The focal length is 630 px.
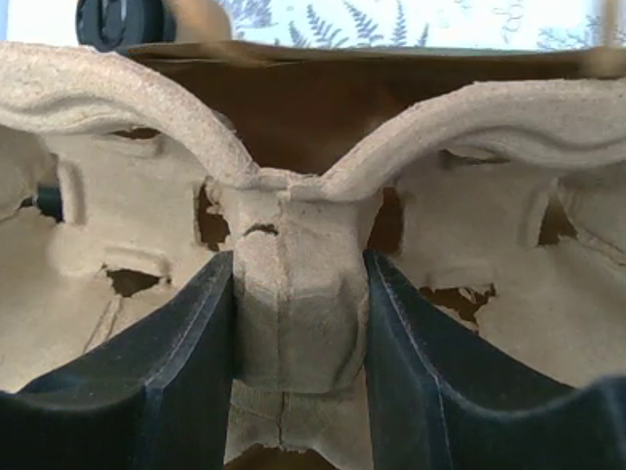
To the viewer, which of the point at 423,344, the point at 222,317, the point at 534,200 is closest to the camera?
the point at 423,344

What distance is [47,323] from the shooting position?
0.550 ft

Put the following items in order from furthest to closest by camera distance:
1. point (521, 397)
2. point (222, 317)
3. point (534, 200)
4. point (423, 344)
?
point (534, 200) → point (222, 317) → point (423, 344) → point (521, 397)

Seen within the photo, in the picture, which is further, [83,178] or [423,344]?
[83,178]

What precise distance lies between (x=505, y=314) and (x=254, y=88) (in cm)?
14.1

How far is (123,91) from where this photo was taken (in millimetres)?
109

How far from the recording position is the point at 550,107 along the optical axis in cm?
11.1

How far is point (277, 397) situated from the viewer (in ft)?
0.458

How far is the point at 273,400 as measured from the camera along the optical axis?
0.461 feet

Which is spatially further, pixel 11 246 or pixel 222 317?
pixel 11 246

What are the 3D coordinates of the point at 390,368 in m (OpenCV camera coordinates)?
(0.012, 0.021, 0.101)

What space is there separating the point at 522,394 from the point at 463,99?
0.058 metres

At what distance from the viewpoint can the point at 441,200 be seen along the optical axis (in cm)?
15.4

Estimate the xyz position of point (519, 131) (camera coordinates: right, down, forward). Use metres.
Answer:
(0.039, -0.019, 0.117)

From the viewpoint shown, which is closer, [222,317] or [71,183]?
[222,317]

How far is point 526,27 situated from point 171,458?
1.220 ft

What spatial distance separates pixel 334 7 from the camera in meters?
0.447

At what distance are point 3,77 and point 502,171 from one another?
11.0cm

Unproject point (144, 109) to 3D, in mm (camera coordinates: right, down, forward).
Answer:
(-30, -22, 110)

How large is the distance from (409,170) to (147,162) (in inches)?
2.56

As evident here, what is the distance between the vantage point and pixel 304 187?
117mm

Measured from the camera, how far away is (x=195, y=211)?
0.162 m

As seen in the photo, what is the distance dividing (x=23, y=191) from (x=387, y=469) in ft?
0.384
